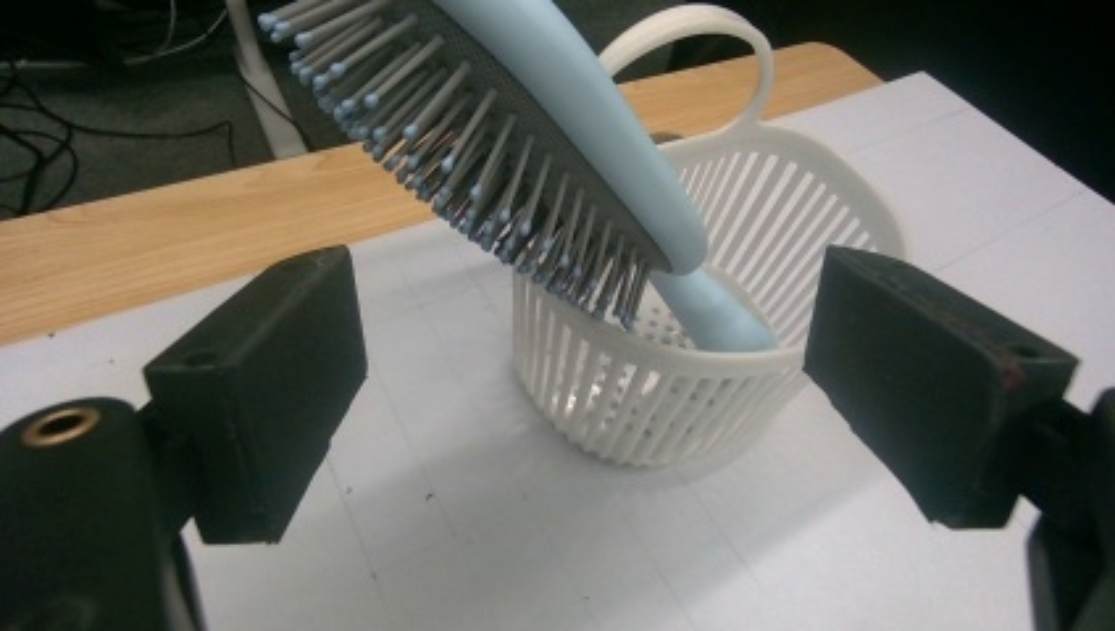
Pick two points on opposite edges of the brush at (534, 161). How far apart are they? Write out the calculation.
Physical size ≈ 4.0 cm
Endpoints: (464, 232), (614, 82)
Size in the image = √((614 - 464)² + (232 - 82)²) = 212 px
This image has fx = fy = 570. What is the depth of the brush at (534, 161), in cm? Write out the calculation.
Depth = focal length × physical size / size in the image = 570 × 4.0 / 212 = 10.8 cm
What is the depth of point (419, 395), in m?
0.242
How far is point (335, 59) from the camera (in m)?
0.095
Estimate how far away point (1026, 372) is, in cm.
6.4
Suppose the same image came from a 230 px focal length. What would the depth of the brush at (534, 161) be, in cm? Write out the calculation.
Depth = focal length × physical size / size in the image = 230 × 4.0 / 212 = 4.3 cm
